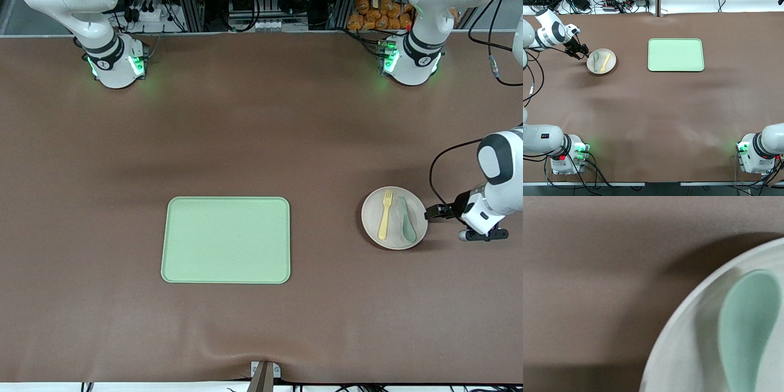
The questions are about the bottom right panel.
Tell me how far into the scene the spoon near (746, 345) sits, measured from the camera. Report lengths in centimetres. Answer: 19.7 centimetres
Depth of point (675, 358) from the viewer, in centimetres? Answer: 20.2 centimetres
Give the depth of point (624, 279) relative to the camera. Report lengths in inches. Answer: 7.5 inches
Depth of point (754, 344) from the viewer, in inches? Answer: 7.8 inches
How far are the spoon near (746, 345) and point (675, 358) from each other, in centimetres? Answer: 4.2 centimetres
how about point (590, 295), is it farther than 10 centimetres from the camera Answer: yes
